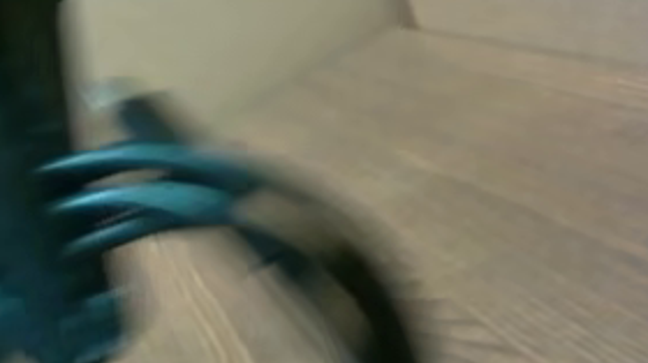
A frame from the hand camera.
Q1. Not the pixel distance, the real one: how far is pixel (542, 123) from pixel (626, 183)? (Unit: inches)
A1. 4.8 inches

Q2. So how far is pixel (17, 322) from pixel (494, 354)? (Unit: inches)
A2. 13.9 inches

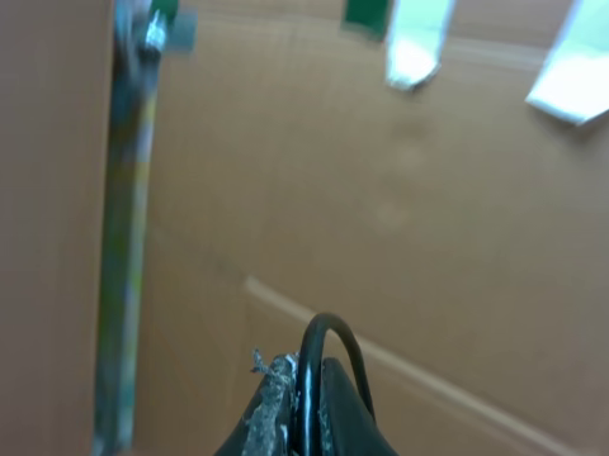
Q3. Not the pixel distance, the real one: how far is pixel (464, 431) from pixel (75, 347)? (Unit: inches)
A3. 20.2 inches

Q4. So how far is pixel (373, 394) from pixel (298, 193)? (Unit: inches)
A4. 9.1 inches

